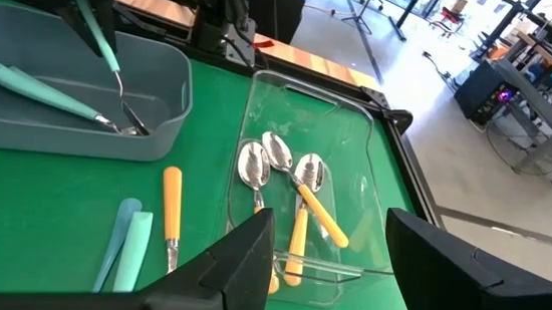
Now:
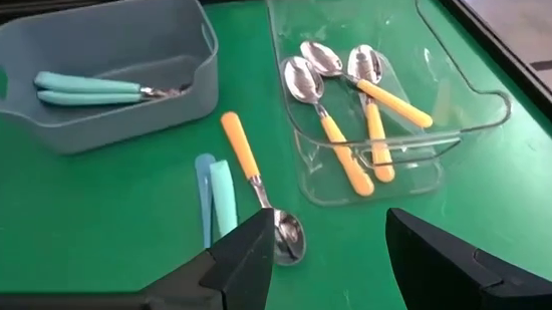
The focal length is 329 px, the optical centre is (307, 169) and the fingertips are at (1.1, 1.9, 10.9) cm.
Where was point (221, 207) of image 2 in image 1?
[127, 259]
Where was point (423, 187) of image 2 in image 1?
[321, 301]
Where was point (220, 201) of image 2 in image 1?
[128, 252]
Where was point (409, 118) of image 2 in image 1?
[330, 234]
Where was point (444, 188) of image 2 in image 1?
[338, 307]
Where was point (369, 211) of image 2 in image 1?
[268, 308]
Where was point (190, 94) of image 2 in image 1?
[146, 140]
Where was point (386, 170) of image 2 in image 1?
[295, 278]
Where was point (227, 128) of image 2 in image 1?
[166, 182]
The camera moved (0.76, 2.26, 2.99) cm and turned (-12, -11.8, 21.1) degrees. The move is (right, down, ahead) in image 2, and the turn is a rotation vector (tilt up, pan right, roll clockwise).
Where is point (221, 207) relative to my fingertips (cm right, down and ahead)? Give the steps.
Same point in image 1: (127, 259)
Lens distortion: small, but the point shifts too little to triangulate reliably
Estimated depth ≈ 29.2 cm
Right of the camera = (x − centre x) × depth / focal length = (221 − 307) × 29.2 / 329 = -7.6 cm
Down from the camera = (y − centre y) × depth / focal length = (207 − 169) × 29.2 / 329 = 3.4 cm
From the fingertips = (right, down, depth) − fingertips = (-7.6, 3.4, 29.2) − (1.1, 1.9, 10.9) = (-8.7, 1.5, 18.3) cm
Between the fingers? no
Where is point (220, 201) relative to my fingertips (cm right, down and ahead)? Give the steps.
Same point in image 1: (128, 252)
Lens distortion: small, but the point shifts too little to triangulate reliably
Estimated depth ≈ 29.5 cm
Right of the camera = (x − centre x) × depth / focal length = (220 − 307) × 29.5 / 329 = -7.8 cm
Down from the camera = (y − centre y) × depth / focal length = (201 − 169) × 29.5 / 329 = 2.9 cm
From the fingertips = (right, down, depth) − fingertips = (-7.8, 2.9, 29.5) − (1.1, 1.9, 10.9) = (-8.9, 1.0, 18.6) cm
Between the fingers? no
